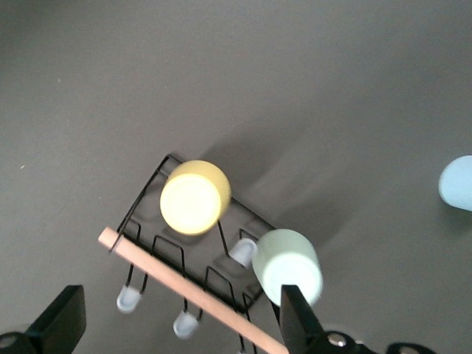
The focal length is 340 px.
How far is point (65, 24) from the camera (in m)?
0.413
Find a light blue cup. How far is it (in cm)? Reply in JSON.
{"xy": [456, 183], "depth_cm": 44.3}
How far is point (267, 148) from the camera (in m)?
0.451
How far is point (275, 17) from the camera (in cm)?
41.7
